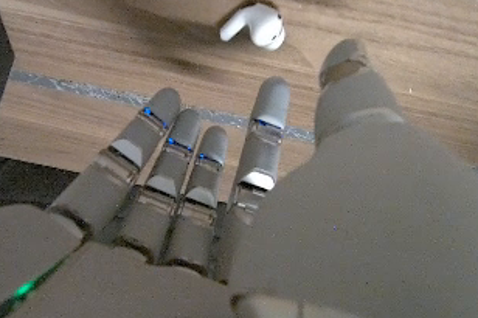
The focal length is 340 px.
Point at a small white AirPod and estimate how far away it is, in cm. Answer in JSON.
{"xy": [259, 17], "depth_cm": 15.1}
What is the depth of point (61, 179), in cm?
52.3
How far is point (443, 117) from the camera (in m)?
0.212
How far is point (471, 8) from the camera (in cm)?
13.8
